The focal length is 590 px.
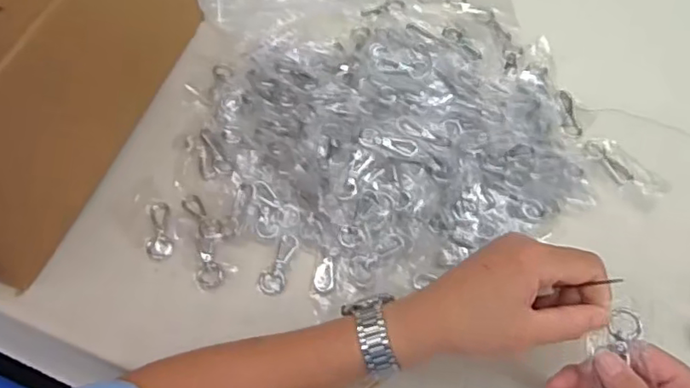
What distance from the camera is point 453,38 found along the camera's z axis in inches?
26.80

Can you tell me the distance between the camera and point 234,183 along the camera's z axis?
57.5 cm

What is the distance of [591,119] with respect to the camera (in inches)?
25.03

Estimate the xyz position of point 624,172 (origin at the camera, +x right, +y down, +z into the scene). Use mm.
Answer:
(285, -22, 598)

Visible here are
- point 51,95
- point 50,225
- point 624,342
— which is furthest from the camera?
point 50,225

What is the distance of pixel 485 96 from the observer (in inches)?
24.59

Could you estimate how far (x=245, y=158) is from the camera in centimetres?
56.3

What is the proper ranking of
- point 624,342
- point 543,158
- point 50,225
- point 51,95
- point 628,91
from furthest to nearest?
point 628,91 > point 543,158 > point 50,225 > point 51,95 > point 624,342

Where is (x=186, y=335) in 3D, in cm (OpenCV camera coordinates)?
(-14.1, 12.6, 52.0)

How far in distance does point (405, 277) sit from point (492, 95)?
225mm

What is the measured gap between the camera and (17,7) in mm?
421

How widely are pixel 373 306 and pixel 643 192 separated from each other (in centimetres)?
32.1

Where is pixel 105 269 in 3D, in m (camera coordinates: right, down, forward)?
(-0.223, 0.070, 0.546)

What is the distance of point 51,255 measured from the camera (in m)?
0.542

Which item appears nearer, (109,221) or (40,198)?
(40,198)

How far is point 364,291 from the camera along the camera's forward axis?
53.0cm

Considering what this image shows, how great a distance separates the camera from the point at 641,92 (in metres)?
0.662

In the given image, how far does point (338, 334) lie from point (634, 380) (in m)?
0.209

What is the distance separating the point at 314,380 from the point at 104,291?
23.2 centimetres

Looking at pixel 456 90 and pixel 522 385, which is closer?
pixel 522 385

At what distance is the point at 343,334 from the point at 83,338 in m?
0.240

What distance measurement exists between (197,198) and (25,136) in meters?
0.162

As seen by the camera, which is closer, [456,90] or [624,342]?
[624,342]
